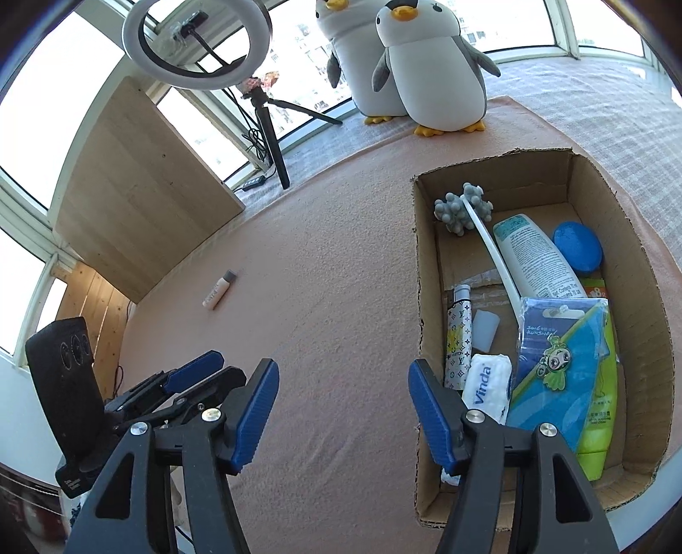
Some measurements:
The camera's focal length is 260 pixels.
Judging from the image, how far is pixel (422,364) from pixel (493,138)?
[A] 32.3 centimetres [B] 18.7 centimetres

A

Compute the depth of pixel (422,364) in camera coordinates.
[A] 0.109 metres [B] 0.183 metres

A

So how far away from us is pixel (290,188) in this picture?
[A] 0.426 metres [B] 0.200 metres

A

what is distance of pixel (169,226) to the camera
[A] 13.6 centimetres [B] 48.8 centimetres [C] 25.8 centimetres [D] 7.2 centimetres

B

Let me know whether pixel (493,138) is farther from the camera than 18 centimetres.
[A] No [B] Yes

B

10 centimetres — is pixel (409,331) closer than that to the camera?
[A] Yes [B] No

B

